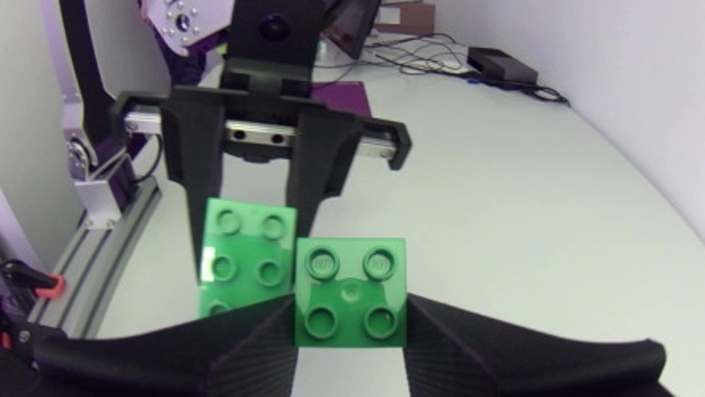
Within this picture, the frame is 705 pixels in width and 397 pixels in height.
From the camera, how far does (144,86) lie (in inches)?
73.20

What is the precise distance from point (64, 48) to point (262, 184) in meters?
0.33

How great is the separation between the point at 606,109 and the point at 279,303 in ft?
2.87

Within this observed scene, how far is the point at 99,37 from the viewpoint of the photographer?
1378 mm

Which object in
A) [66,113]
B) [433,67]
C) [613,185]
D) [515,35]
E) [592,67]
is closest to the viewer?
[66,113]

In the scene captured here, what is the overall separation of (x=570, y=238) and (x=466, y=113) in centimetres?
39.5

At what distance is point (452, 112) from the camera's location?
0.73m

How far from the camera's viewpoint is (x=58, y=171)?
114.8 centimetres

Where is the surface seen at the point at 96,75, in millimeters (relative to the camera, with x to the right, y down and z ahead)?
(-296, -143, 326)

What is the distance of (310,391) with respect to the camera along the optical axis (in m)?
0.27

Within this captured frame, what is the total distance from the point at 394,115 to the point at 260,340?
68.3cm

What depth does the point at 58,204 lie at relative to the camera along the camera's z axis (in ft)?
3.79

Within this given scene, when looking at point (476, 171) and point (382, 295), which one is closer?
point (382, 295)

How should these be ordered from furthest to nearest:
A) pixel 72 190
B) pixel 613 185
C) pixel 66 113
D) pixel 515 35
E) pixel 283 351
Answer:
pixel 72 190 → pixel 515 35 → pixel 613 185 → pixel 66 113 → pixel 283 351

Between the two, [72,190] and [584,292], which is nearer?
[584,292]

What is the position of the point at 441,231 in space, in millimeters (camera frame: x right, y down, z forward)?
(109, 41, 436)

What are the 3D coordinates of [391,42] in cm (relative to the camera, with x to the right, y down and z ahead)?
(13.9, -56.3, 121.8)

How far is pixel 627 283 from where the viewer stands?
35.0 cm

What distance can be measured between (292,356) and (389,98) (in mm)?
755

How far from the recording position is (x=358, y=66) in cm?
100.4

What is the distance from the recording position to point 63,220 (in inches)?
46.58

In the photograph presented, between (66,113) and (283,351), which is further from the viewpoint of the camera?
(66,113)

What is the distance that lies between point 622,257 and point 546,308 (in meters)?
0.17
